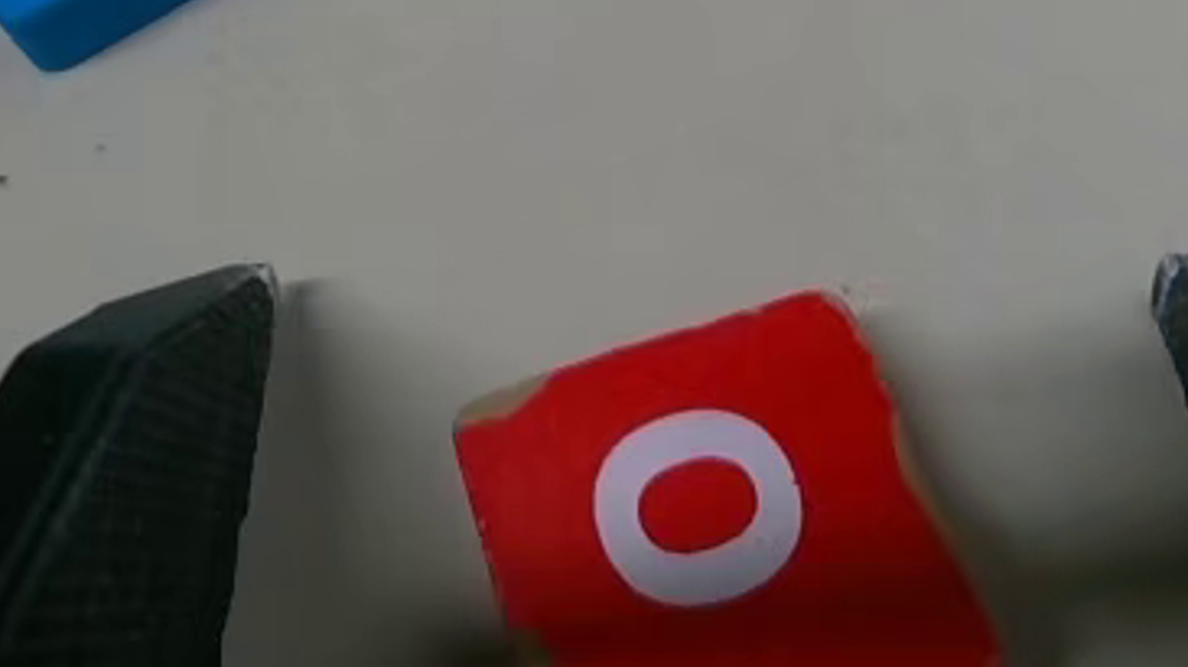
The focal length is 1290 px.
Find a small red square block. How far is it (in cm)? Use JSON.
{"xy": [724, 561], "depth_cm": 8.7}
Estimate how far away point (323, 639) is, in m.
0.091
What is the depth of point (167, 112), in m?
0.111
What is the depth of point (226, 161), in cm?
10.9
